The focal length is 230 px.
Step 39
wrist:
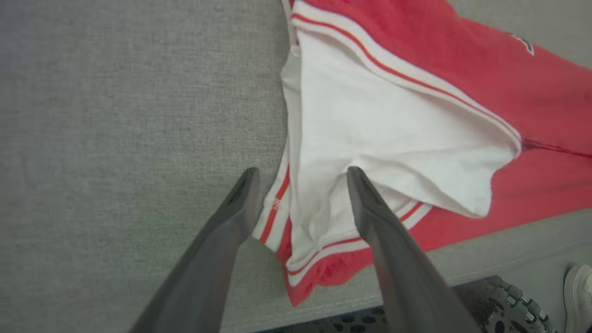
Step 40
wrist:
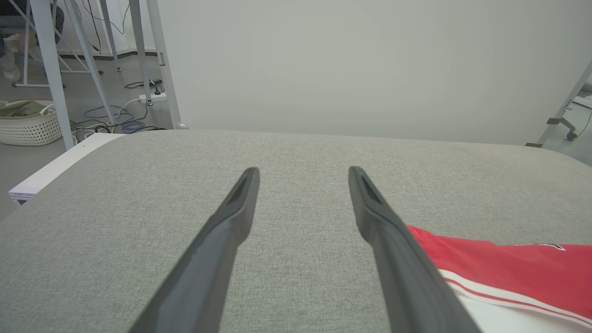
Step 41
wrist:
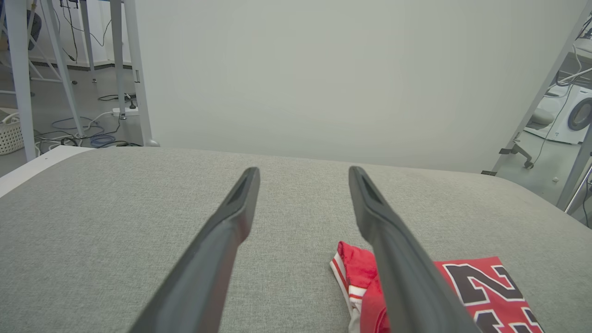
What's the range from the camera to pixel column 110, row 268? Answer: about 8.6in
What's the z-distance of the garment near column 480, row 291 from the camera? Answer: about 8.6in
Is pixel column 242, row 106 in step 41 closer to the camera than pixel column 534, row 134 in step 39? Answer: nope
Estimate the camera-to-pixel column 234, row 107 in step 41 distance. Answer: about 26.7in
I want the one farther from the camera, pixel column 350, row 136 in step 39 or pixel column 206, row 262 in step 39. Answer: pixel column 350, row 136 in step 39
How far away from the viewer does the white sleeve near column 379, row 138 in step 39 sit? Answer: about 5.4in
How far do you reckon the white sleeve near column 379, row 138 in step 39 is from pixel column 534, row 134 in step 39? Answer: about 5.7in
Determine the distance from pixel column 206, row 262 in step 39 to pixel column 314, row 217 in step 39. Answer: about 2.8in
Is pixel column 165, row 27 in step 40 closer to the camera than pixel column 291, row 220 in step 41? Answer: nope
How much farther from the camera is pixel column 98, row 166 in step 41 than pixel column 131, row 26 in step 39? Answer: 10.1in
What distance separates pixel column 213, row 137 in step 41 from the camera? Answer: about 28.5in
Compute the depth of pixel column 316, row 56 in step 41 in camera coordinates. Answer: about 24.1in
